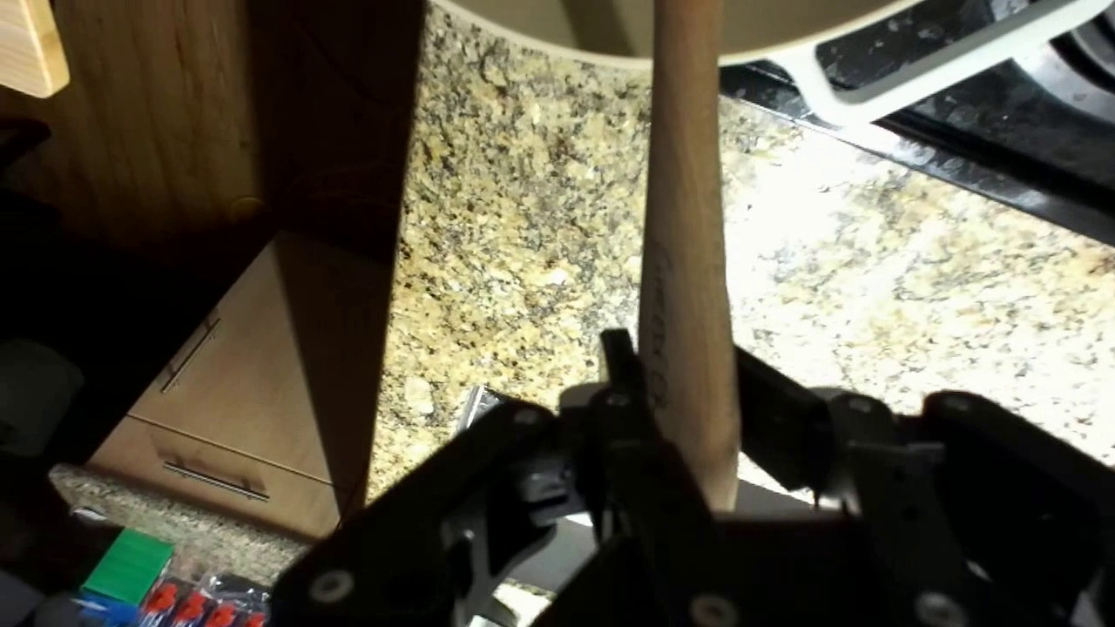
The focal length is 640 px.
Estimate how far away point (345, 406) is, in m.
1.40
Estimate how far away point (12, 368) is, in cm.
154.7
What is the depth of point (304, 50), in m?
1.36
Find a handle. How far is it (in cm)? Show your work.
Position in the image: (172, 467)
Endpoints: (163, 464), (268, 500)
Apparent size = √((268 - 163)² + (500 - 464)²) = 111 px
Physical size ≈ 20.7 cm
Depth = focal length × physical size / apparent size = 640 × 20.7 / 111 = 119.4 cm
